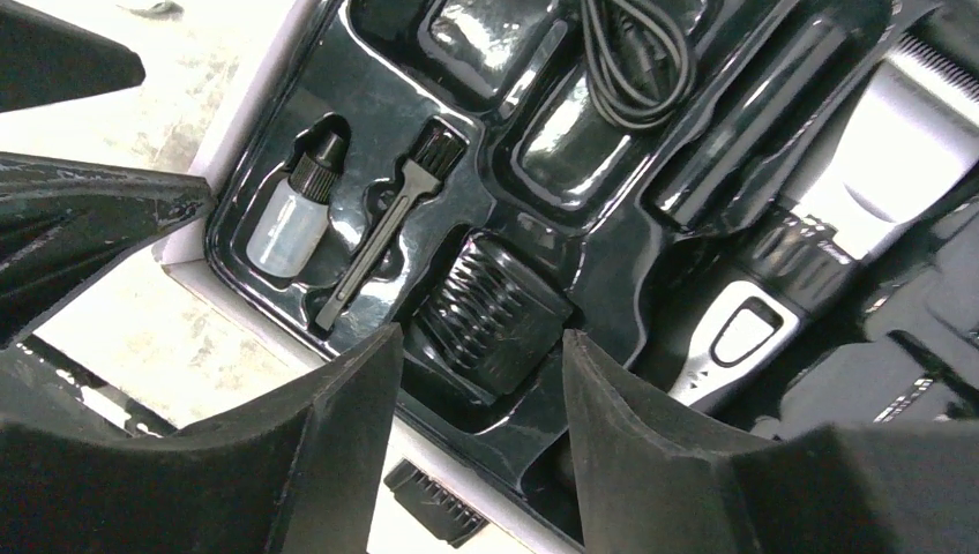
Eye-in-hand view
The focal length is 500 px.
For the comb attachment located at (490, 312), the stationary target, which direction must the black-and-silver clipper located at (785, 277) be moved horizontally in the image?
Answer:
left
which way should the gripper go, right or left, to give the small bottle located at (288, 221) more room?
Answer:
right
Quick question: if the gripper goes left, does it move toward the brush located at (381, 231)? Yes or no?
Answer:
Yes
